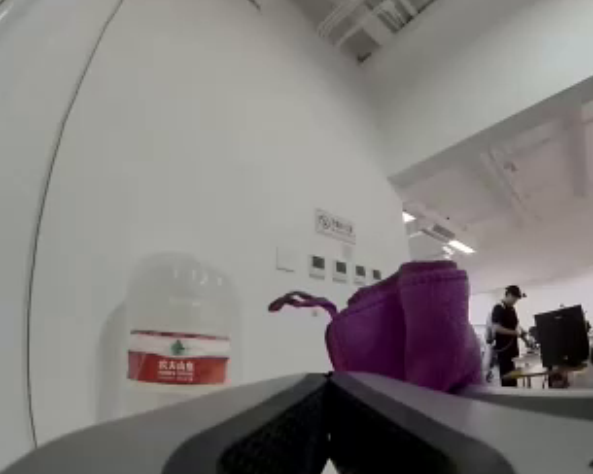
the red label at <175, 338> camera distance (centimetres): 54.1
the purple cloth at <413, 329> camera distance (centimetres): 12.0
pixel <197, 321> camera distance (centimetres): 56.8
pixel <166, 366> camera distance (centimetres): 51.9
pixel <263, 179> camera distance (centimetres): 114.3
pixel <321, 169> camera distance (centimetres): 140.3
